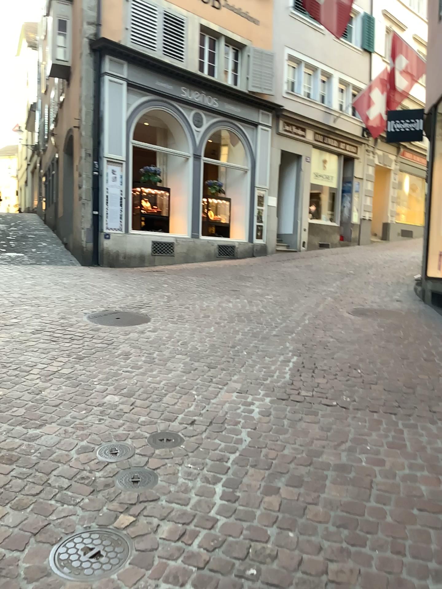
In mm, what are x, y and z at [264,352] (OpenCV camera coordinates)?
(406, 582, 4457)

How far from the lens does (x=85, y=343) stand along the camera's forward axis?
435 centimetres

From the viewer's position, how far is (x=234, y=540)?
6.22 feet

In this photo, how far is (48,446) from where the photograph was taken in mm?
2559

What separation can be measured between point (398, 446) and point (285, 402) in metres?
0.83

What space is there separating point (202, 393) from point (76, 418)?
90 cm

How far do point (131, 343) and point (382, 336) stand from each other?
8.20ft

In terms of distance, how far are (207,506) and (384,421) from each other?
1348mm

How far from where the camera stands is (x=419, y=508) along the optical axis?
210cm

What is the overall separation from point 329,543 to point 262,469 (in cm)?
58

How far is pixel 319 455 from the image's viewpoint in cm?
255

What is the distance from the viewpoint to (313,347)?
4.59 m

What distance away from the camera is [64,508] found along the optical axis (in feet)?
6.83

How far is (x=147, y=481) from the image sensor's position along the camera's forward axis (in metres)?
2.31

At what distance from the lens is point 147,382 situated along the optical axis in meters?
3.56

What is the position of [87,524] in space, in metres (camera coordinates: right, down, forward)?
(-0.54, 0.96, 1.99)

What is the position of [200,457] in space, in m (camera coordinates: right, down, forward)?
(-0.10, 0.88, 2.53)
